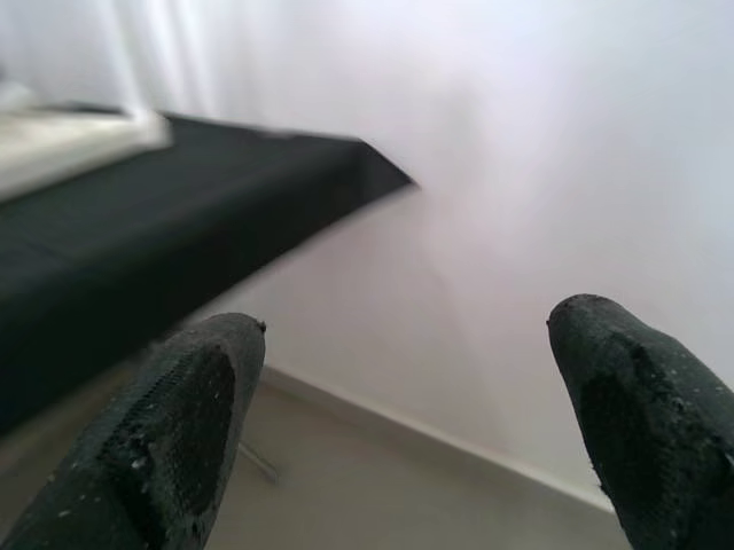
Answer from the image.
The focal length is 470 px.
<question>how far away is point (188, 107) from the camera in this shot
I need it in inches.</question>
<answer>35.5 in</answer>
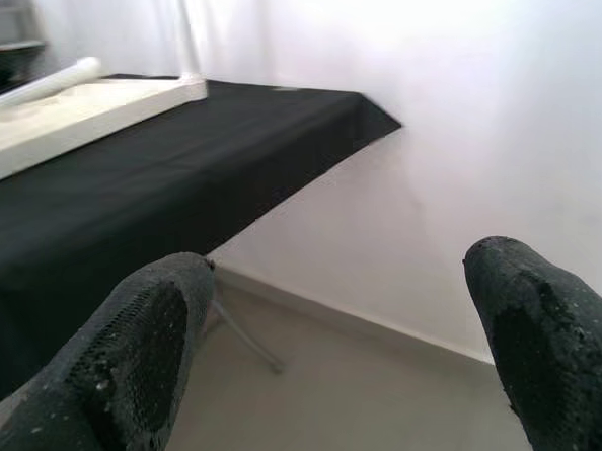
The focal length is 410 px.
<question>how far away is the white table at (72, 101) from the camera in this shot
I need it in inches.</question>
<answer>31.3 in</answer>
